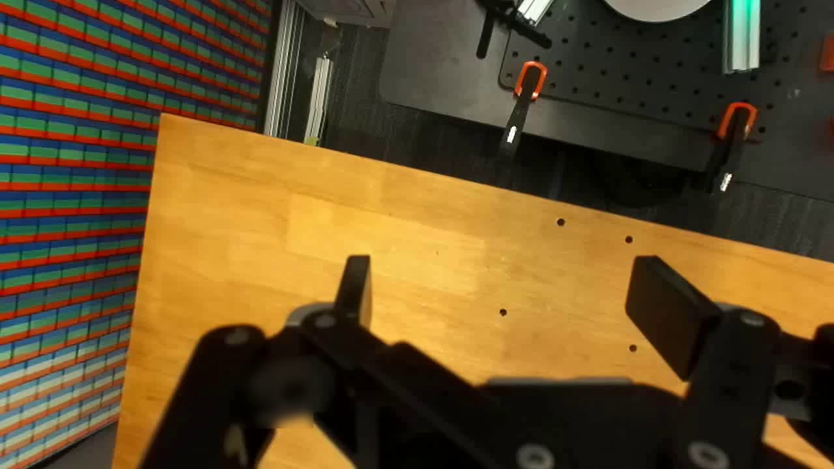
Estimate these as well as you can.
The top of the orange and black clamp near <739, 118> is 1.0 in above the tabletop.
